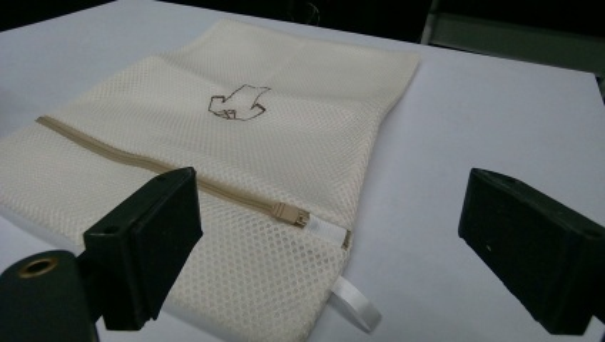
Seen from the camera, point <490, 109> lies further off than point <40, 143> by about 0.045 m.
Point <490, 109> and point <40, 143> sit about 0.416 m from each other.
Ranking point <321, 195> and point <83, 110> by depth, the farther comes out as point <83, 110>.
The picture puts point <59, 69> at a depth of 0.377 m.
